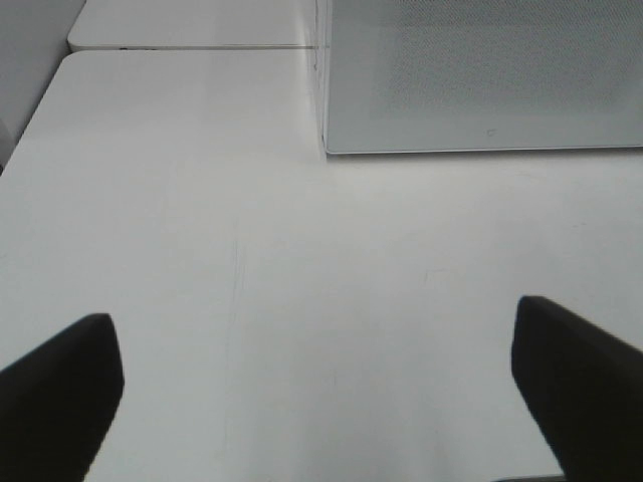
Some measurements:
The gap between the jaw tips and the microwave at (x=418, y=75) is about 40.7 cm.
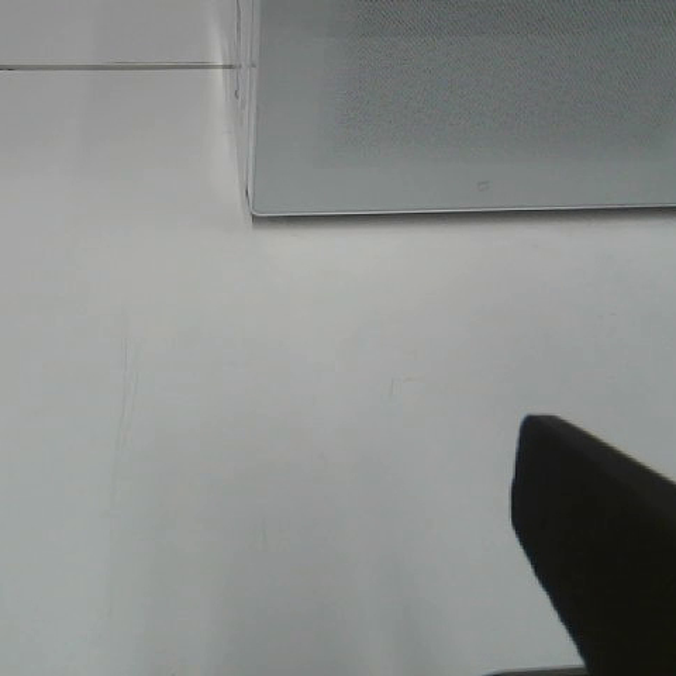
The gap between the jaw tips and the microwave at (x=380, y=106) is about 40.4 cm.
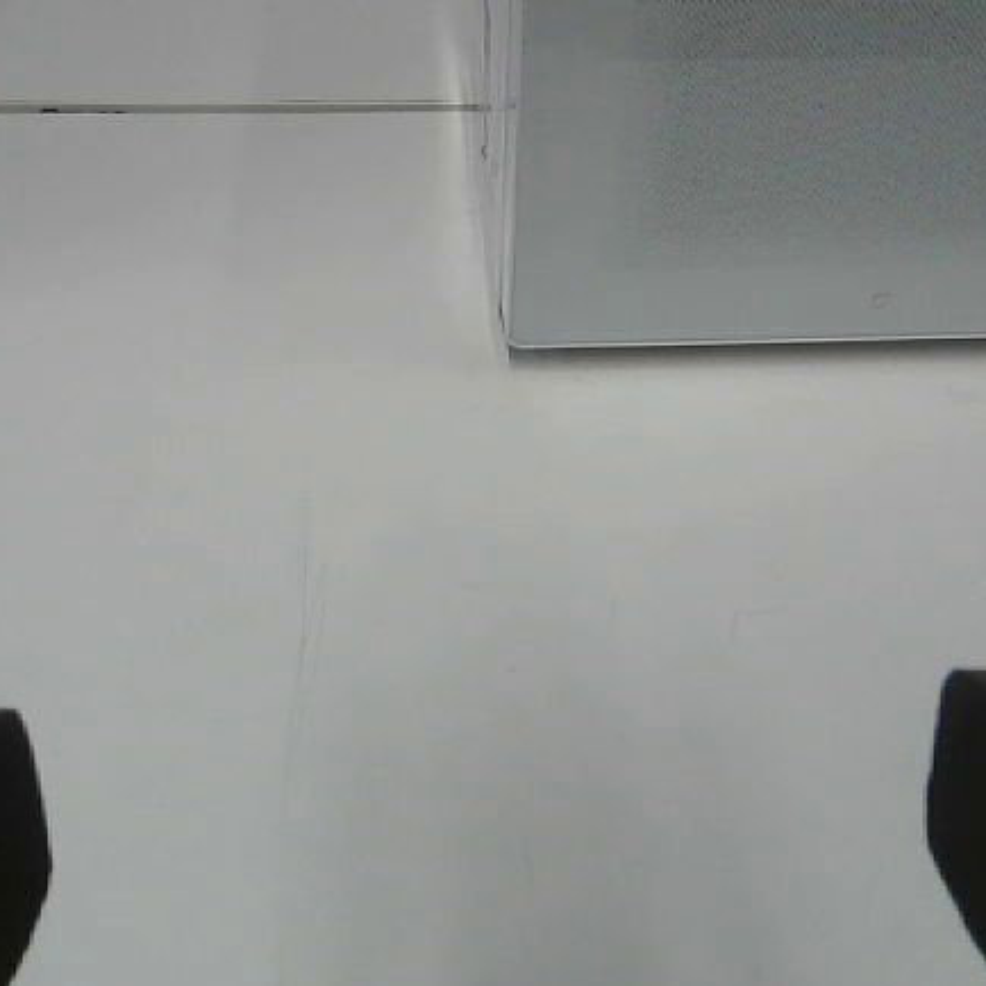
The gap between the jaw tips and the microwave at (x=716, y=171) is about 40.3 cm.
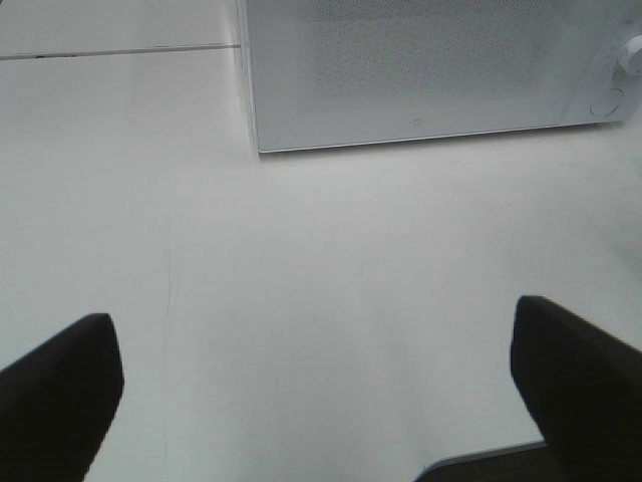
The gap between the jaw tips and the microwave at (x=342, y=72) is about 40.4 cm.
